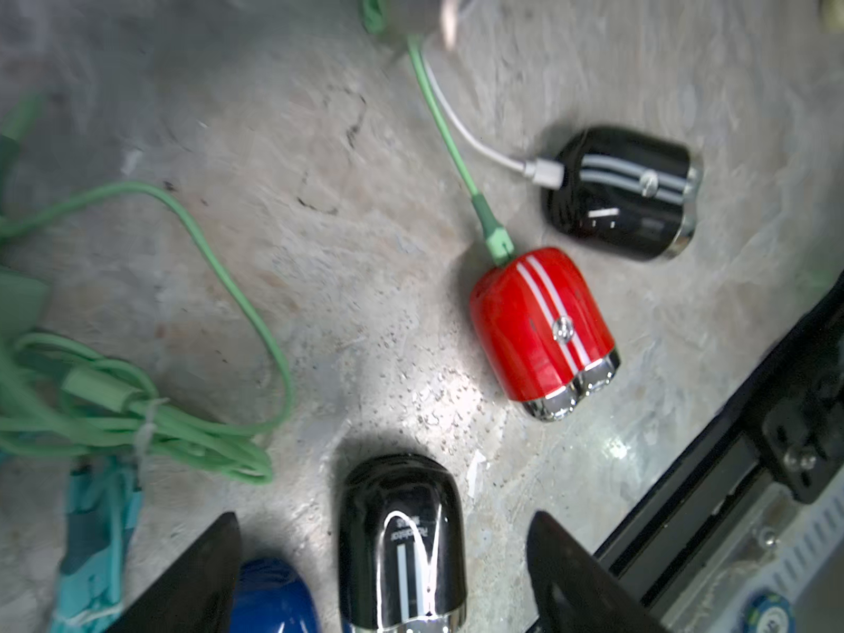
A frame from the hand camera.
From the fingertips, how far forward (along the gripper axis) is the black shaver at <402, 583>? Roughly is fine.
approx. 2 cm
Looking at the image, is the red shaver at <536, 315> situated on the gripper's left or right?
right
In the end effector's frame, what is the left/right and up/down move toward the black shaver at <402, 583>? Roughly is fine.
right by 1 cm, then down by 6 cm
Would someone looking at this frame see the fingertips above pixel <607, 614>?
yes
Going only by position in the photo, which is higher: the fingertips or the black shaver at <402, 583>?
the fingertips
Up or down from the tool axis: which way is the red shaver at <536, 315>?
up
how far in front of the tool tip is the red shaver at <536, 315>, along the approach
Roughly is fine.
approx. 8 cm
